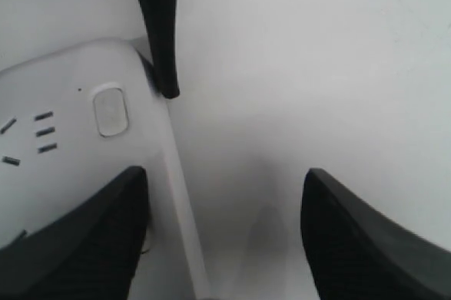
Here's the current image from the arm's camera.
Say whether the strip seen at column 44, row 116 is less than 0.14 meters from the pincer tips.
Yep.
